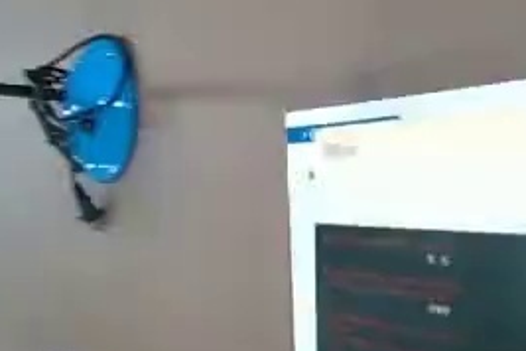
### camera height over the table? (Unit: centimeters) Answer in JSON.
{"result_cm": 30.3}

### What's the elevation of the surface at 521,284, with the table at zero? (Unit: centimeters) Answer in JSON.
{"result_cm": 5.8}

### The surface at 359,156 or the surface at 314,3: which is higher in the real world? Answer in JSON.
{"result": "surface at 359,156"}

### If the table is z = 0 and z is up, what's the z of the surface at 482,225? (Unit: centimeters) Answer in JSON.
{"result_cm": 5.6}

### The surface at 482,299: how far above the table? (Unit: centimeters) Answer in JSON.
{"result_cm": 5.9}

